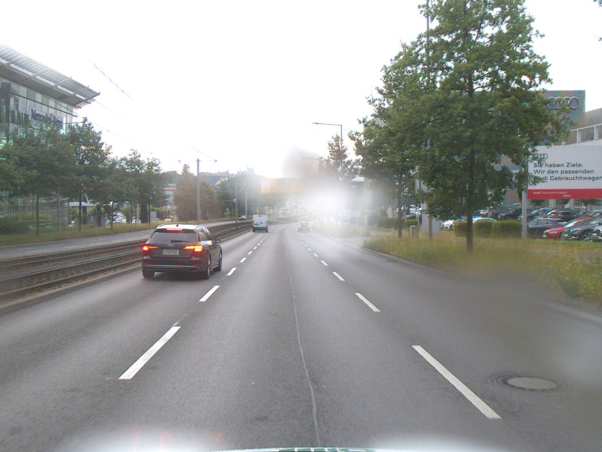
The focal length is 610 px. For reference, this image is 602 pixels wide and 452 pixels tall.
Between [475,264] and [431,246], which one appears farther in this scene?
[431,246]

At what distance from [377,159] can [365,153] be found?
1.38 metres

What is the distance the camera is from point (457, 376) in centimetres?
625

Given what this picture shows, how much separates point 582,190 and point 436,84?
24027 millimetres

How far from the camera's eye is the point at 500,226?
121 feet

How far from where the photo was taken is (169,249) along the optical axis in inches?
587

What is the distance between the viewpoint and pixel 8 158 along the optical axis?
4569cm

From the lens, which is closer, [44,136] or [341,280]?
[341,280]

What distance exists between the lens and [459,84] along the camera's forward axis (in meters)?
21.3

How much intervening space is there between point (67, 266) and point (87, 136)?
4897 centimetres

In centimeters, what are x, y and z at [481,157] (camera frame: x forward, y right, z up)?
(1918, 567, 205)

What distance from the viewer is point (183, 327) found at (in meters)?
8.93

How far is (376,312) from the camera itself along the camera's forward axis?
414 inches

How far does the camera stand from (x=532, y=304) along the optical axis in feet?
38.9

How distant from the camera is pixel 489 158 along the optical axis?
20.0m

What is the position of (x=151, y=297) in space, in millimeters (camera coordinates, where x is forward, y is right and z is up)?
(12424, -3061, -1400)

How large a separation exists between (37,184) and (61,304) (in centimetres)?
4703

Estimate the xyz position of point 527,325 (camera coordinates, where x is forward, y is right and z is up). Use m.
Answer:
(9.49, 3.53, -1.47)

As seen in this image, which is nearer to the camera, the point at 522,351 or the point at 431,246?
the point at 522,351

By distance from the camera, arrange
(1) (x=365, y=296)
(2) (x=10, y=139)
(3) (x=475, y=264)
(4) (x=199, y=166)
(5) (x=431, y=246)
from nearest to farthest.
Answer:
(1) (x=365, y=296) → (3) (x=475, y=264) → (5) (x=431, y=246) → (2) (x=10, y=139) → (4) (x=199, y=166)

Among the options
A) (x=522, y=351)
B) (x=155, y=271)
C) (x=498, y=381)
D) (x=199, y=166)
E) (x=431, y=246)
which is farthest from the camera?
(x=199, y=166)

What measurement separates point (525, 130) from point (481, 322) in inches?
487

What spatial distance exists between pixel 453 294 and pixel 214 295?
5270 mm
